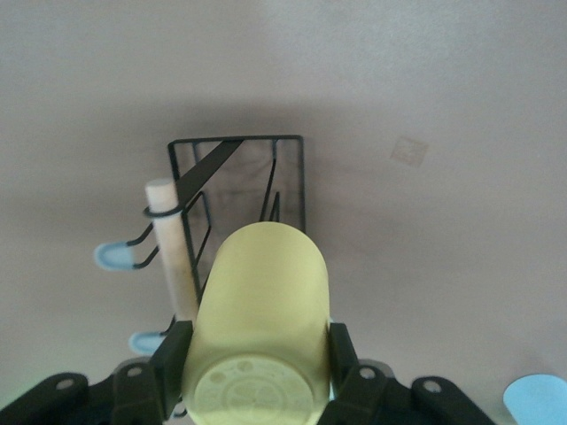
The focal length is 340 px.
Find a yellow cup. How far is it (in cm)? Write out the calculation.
Pixel: (261, 311)
Endpoints: (195, 323), (328, 323)
Apparent size = 328 - 195 = 133 px
True size ≈ 5.6 cm
Depth = focal length × true size / apparent size = 340 × 5.6 / 133 = 14.3 cm
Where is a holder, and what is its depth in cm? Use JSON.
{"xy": [302, 177], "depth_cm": 33.8}
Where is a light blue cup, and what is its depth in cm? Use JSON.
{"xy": [537, 398], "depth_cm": 39.4}
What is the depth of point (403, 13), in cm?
27.5
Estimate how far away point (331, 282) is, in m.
0.385
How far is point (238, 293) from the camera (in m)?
0.144
